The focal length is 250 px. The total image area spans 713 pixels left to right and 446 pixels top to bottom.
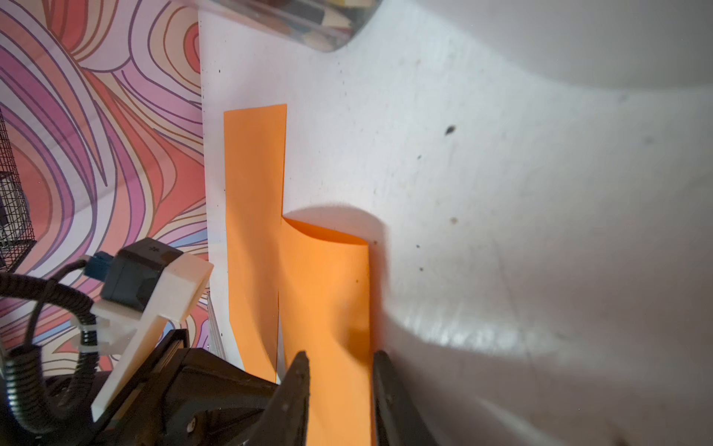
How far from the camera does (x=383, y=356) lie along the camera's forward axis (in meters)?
0.087

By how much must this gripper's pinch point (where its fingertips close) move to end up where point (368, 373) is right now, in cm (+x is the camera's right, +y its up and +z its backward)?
(0.9, -0.8, -0.9)

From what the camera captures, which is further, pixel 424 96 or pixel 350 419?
pixel 350 419

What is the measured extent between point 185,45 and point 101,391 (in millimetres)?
583

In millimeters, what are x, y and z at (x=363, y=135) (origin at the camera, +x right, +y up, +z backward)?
(7, 31, -96)

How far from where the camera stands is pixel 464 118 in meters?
0.063

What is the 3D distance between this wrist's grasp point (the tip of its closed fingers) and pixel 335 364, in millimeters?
35

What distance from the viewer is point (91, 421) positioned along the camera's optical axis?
0.500 ft

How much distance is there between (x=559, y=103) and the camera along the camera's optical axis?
4.8cm

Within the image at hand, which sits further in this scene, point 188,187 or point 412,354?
point 188,187

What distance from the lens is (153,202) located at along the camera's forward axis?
555 millimetres

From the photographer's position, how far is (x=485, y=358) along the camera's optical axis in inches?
2.64

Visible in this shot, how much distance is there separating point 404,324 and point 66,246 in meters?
0.703

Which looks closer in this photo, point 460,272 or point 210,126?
point 460,272

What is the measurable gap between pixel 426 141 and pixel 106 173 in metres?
0.659

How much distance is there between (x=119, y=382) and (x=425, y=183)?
196 mm

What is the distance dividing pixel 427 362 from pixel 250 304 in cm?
24.2

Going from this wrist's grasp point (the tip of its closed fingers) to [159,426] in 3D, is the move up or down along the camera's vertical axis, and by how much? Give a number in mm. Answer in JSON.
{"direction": "down", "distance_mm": 67}

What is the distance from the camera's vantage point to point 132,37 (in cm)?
45.9

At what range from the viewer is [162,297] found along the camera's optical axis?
146 millimetres

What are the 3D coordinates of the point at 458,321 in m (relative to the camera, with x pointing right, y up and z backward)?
(0.033, -0.027, -0.072)

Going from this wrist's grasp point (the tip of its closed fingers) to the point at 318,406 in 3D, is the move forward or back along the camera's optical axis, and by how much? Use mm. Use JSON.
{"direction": "forward", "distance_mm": 51}

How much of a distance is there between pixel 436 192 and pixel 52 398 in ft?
0.828

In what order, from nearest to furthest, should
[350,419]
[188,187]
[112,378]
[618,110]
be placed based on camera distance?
[618,110] → [350,419] → [112,378] → [188,187]

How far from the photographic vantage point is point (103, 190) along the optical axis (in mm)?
503

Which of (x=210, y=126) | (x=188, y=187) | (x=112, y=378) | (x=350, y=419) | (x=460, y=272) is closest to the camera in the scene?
(x=460, y=272)

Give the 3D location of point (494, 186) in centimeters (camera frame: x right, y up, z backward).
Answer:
(3.6, 0.8, -5.9)
